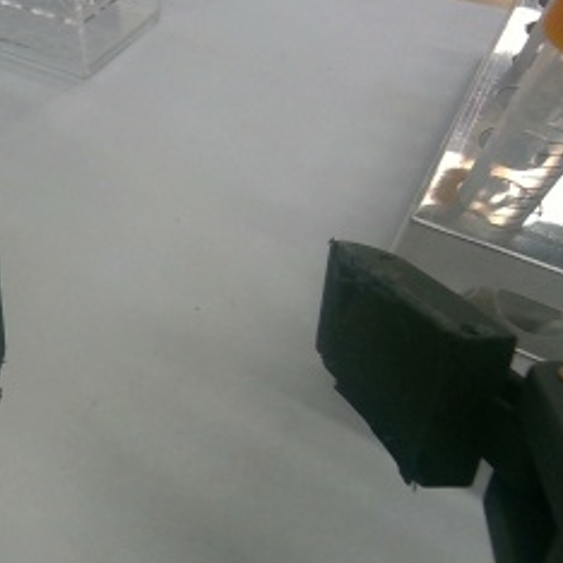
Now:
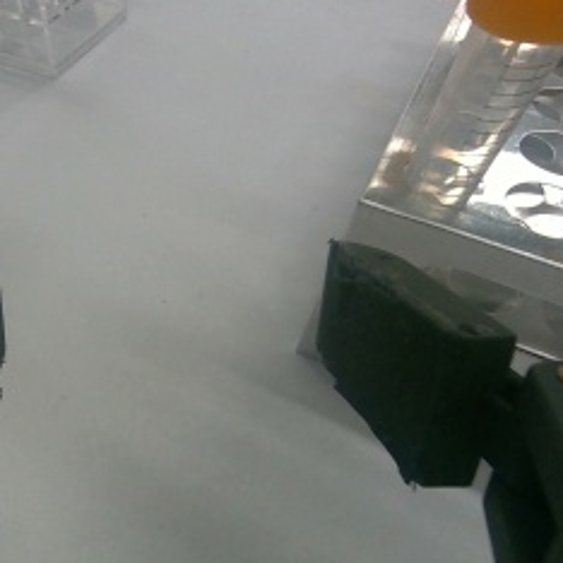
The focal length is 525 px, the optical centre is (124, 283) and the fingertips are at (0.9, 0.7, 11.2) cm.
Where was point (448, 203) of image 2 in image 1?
[499, 223]
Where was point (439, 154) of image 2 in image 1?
[495, 173]
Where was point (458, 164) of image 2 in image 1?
[512, 184]
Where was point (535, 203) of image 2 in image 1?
out of view
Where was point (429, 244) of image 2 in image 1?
[478, 264]
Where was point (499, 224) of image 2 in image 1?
[557, 248]
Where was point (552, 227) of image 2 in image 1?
out of view
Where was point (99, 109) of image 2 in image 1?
[131, 110]
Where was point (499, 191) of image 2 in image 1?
[557, 213]
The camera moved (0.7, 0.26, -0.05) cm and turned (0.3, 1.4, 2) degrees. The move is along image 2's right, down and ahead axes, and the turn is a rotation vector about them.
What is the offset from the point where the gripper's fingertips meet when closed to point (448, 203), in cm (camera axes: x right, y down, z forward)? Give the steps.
In image 1: (499, 223)
Lens distortion: small
With the camera's turn undone = (499, 223) rotated by (-0.3, -1.4, -2) degrees = (478, 214)
Shift in x = 478 - 448 = 30 px
Pixels from centre = 478 - 124 = 354 px
Depth = (focal length · move right - pixels from centre · move ahead) / shift = (525 · 0.7 - 354 · (-0.05)) / 30 = (367.5 - (-17.7)) / 30 = 385.2 / 30 = 12.8 cm
Right of the camera = (x - centre x) · depth / focal length = (448 - 124) · 12.8 / 525 = 7.9 cm
Down from the camera = (y - centre y) · depth / focal length = (203 - 283) · 12.8 / 525 = -2.0 cm
From the fingertips = (right, down, depth) - fingertips = (7.9, -2.0, 12.8) - (0.9, 0.7, 11.2) = (7.0, -2.7, 1.6) cm
Between the fingers? no
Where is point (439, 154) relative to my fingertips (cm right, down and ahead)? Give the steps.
In image 1: (495, 173)
Lens distortion: small
With the camera's turn undone = (495, 173) rotated by (-0.3, -1.4, -2) degrees = (472, 165)
Shift in x = 472 - 439 = 33 px
Pixels from centre = 472 - 124 = 348 px
Depth = (focal length · move right - pixels from centre · move ahead) / shift = (525 · 0.7 - 348 · (-0.05)) / 33 = (367.5 - (-17.4)) / 33 = 384.9 / 33 = 11.7 cm
Right of the camera = (x - centre x) · depth / focal length = (439 - 124) · 11.7 / 525 = 7.0 cm
Down from the camera = (y - centre y) · depth / focal length = (154 - 283) · 11.7 / 525 = -2.9 cm
From the fingertips = (right, down, depth) - fingertips = (7.0, -2.9, 11.7) - (0.9, 0.7, 11.2) = (6.1, -3.6, 0.5) cm
Between the fingers? no
